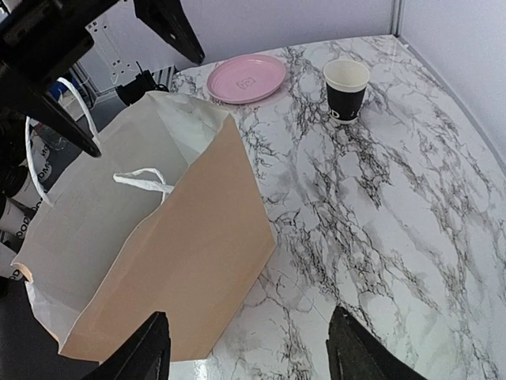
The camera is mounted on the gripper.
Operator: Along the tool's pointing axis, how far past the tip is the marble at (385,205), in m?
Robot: About 0.298 m along the axis.
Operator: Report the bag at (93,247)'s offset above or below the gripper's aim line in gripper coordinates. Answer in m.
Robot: The gripper should go 0.074 m down.
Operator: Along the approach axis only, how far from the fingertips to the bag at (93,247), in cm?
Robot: Still 13.4 cm.
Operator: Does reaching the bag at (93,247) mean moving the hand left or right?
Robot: From what I can see, left.
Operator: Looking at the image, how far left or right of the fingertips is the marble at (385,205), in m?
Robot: Roughly 0.232 m right.
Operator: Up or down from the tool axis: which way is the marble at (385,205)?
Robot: Move the gripper down.
